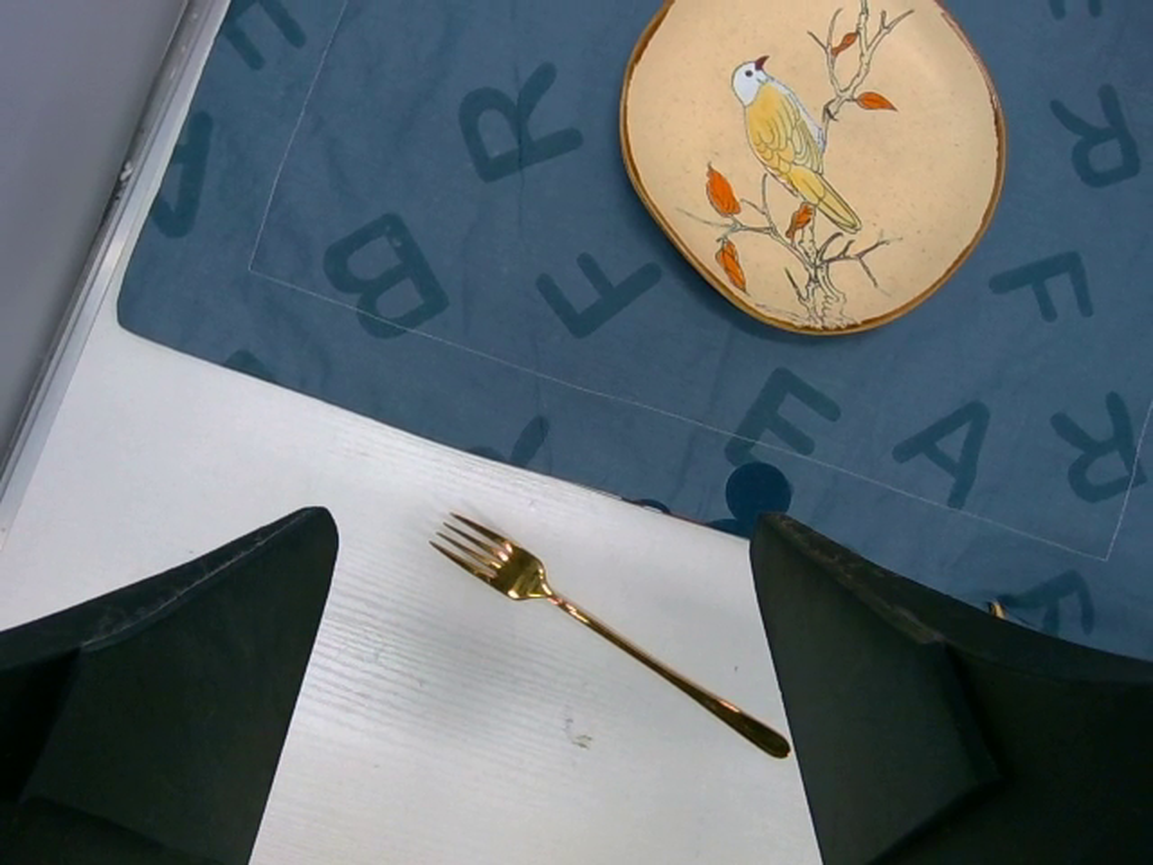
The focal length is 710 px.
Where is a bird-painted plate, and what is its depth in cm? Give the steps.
Location: (815, 143)
Edges: (627, 166), (1002, 166)
Apparent size = 1002 - 627 = 375 px
Real size ≈ 19.7 cm
Depth = focal length * real size / apparent size = 710 * 19.7 / 375 = 37.3 cm
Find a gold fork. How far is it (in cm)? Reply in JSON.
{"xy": [490, 557], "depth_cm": 34.3}
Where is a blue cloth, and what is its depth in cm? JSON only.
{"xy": [402, 233], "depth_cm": 34.3}
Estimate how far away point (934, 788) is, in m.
0.08
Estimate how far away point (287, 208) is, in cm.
33.6
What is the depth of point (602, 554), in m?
0.35
